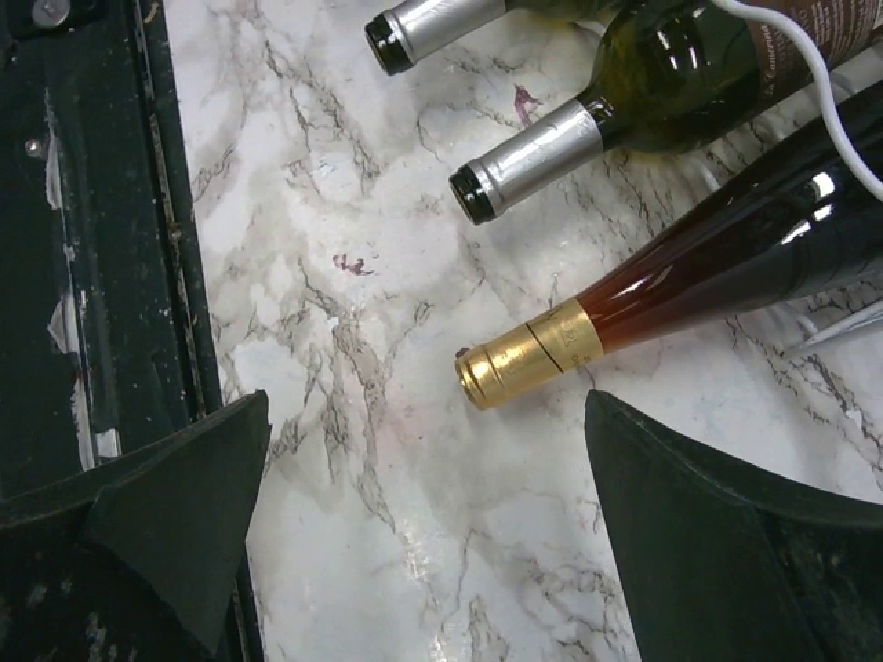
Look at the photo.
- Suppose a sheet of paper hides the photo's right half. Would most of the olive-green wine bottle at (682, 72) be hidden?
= yes
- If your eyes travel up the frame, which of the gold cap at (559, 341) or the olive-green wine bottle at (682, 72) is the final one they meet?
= the olive-green wine bottle
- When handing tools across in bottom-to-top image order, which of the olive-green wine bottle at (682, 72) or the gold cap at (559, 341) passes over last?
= the olive-green wine bottle
